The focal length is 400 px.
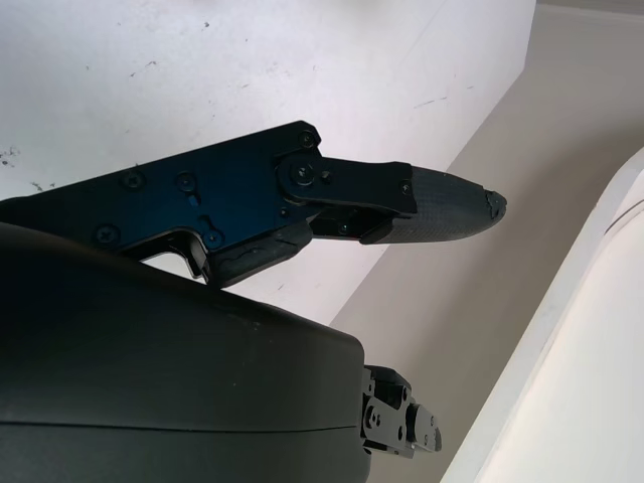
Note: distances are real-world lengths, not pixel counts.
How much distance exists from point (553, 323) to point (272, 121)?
1.662 feet

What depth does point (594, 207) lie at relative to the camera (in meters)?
0.75

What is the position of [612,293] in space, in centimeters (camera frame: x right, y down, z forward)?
(52.3, 9.4, 72.7)

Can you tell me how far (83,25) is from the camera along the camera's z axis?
220 millimetres

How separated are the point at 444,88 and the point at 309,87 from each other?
0.32 meters

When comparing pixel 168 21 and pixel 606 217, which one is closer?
pixel 168 21

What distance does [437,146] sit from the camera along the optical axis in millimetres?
701

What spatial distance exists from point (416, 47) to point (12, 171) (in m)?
0.45

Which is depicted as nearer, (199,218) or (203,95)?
(199,218)

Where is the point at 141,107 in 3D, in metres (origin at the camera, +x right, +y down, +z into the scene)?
(-0.128, -0.092, 0.266)

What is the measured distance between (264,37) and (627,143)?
2.629 feet

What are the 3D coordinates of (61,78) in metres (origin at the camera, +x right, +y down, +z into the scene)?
(-0.153, -0.093, 0.223)

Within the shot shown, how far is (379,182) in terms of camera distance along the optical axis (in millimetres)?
94

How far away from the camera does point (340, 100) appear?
17.04 inches

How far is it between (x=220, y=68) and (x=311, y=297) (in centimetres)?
37.8

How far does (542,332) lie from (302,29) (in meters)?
0.53

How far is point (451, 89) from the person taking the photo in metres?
0.64

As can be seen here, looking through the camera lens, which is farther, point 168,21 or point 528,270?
point 528,270

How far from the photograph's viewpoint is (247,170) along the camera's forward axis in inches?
3.33

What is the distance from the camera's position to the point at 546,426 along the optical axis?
642 mm

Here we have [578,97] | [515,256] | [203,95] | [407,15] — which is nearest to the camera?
[203,95]

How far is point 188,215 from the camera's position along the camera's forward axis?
3.09 inches

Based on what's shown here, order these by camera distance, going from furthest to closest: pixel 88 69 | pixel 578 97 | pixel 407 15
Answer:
1. pixel 578 97
2. pixel 407 15
3. pixel 88 69
